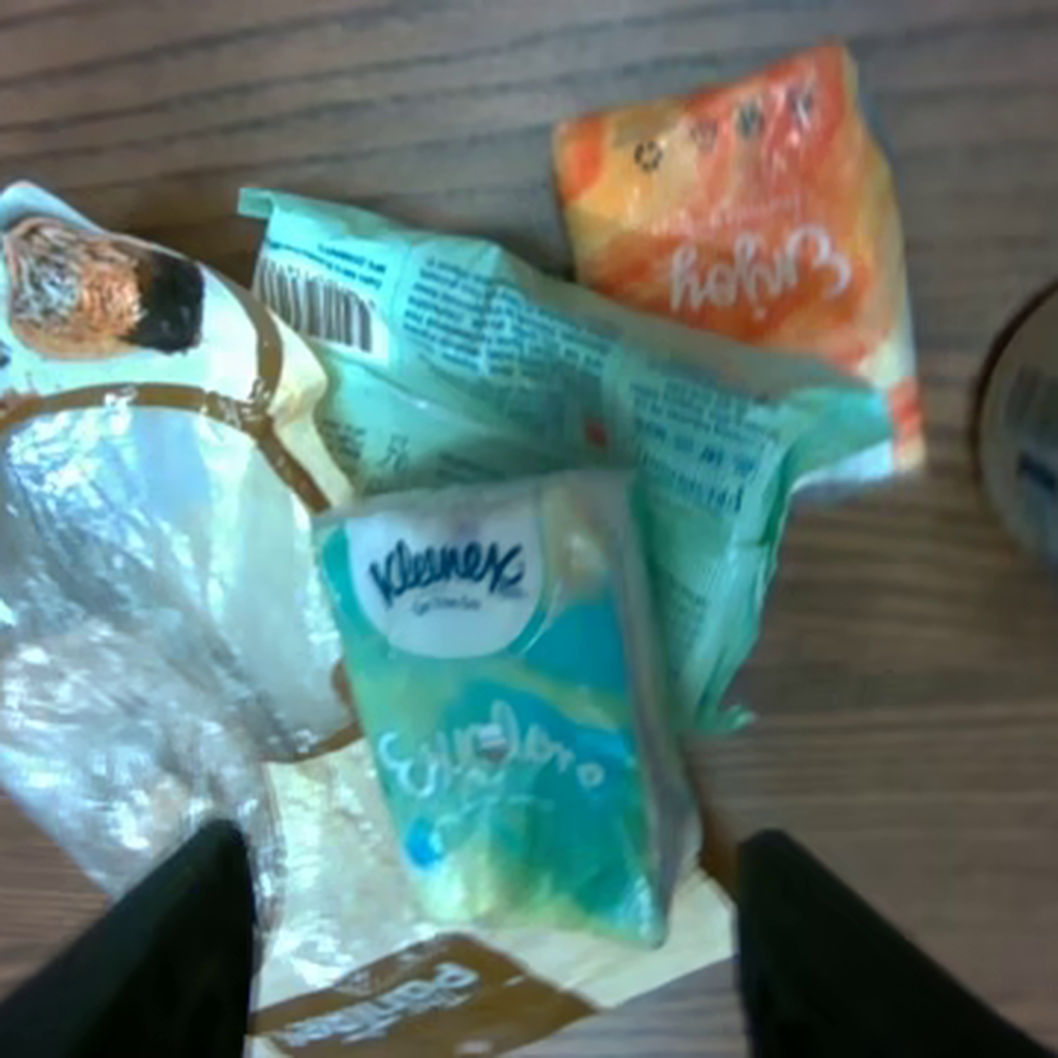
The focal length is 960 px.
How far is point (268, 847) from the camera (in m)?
0.200
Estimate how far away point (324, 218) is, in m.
0.168
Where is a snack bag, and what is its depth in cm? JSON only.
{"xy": [727, 186], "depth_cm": 15.8}
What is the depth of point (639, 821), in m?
0.145
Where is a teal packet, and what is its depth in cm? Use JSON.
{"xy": [506, 377], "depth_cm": 16.4}
